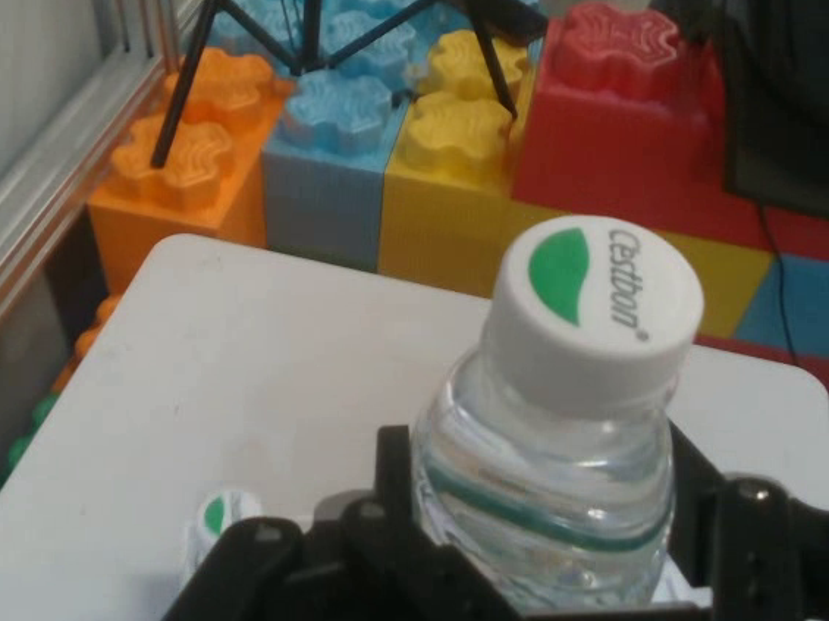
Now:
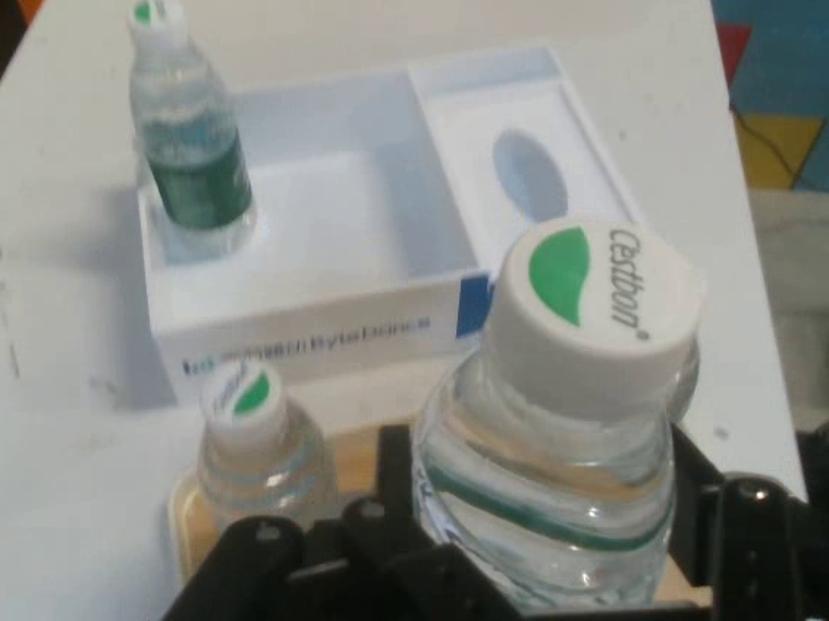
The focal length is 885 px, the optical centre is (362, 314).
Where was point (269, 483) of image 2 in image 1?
out of view
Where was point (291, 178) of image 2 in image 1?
hidden
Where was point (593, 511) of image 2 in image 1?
moved
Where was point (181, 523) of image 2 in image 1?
out of view
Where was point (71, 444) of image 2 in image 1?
out of view
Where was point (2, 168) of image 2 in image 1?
[33, 534]
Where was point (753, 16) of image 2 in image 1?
out of view
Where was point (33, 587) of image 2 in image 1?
out of view
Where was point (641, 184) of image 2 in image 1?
out of view
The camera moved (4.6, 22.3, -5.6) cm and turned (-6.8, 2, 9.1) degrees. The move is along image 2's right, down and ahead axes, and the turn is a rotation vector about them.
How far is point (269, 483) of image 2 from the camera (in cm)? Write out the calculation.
Same point in image 1: out of view, so can't triangulate
Depth ≈ 36.1 cm
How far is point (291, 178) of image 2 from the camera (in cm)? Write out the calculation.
Same point in image 1: hidden, so can't triangulate
Depth ≈ 66.3 cm
